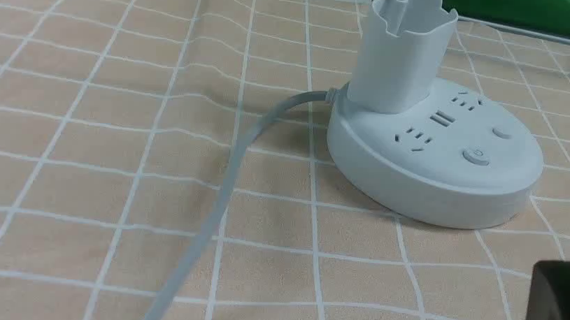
distance from camera to pixel 368,85? Report lengths in cm. Format: JSON
Answer: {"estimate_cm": 37.3}
How much distance lies between pixel 66,98 and pixel 424,126, point to point? Report lengths in cm. Format: JSON
Answer: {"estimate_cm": 21.2}
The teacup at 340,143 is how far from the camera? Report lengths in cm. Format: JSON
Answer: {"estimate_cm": null}
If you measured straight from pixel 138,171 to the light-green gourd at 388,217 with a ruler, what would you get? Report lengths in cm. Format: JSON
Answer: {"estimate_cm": null}
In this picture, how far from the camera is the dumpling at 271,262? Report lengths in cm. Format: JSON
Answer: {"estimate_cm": null}
